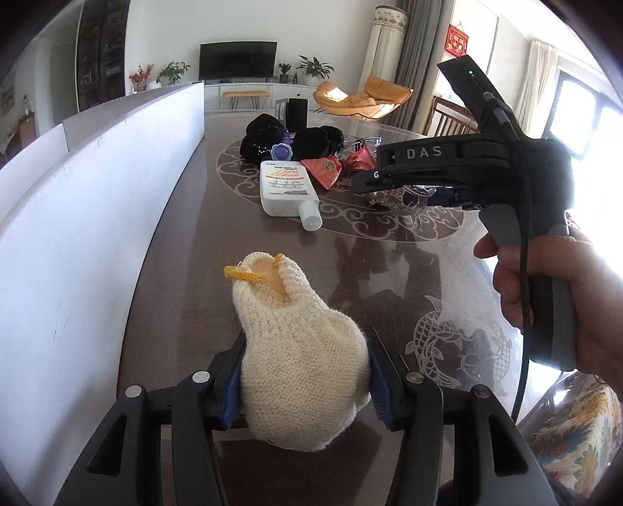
Question: Camera distance of the spot at pixel column 329, row 85? Tell me briefly.
Answer: 175.4 centimetres.

Question: Out of the spot at pixel column 318, row 427 and the spot at pixel column 312, row 194, which is closer in? Answer in a sentence.
Answer: The closer one is the spot at pixel column 318, row 427.

Question: Guess how far the cream knitted pouch located at column 300, row 350 is from the lens. Tell me briefly.
Answer: Somewhere near 8.8 centimetres.

Question: Between the cream knitted pouch located at column 300, row 350 and the spot at pixel column 318, row 427, what's the distance? Tell me briefly.
Answer: Roughly 3.1 centimetres.

Question: Which one is more in the foreground, the spot at pixel column 451, row 263 or the spot at pixel column 178, row 375? Tell me briefly.
Answer: the spot at pixel column 178, row 375

Question: Answer this for the image: the spot at pixel column 352, row 93 closer to the camera than the spot at pixel column 177, row 356?
Answer: nope

Question: Calculate the distance from the spot at pixel column 352, row 93 to the spot at pixel column 178, row 375. Tell me briefly.
Answer: 325.5 centimetres

